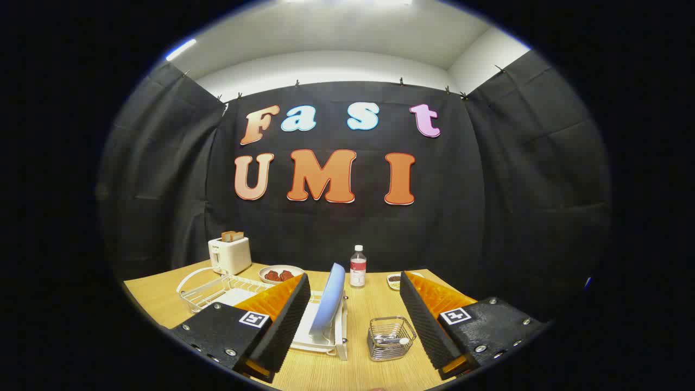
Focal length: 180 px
Distance from camera to the desk at pixel (x=368, y=304): does it exceed 41 inches?
[a] No
[b] Yes
a
Estimate the camera's range to the dish rack at pixel (x=216, y=290).
[a] 15.6 inches
[b] 28.5 inches
a
Depth comparison between the surface at (x=433, y=190) and the surface at (x=275, y=87): which is farther?
[a] the surface at (x=433, y=190)
[b] the surface at (x=275, y=87)
b
The dish rack at pixel (x=216, y=290) and the desk at pixel (x=368, y=304): distance?
[a] 20.4 inches
[b] 31.5 inches
a
From the camera, how far is the surface at (x=348, y=169)?
[a] 66.7 inches
[b] 34.7 inches
b
Give an estimate of the distance between the surface at (x=345, y=102) and the surface at (x=273, y=93).
[a] 34.7 inches
[b] 23.2 inches
b
What's the length of the vector from the surface at (x=348, y=169) to the surface at (x=252, y=139)?
[a] 26.8 inches
[b] 12.7 inches
a
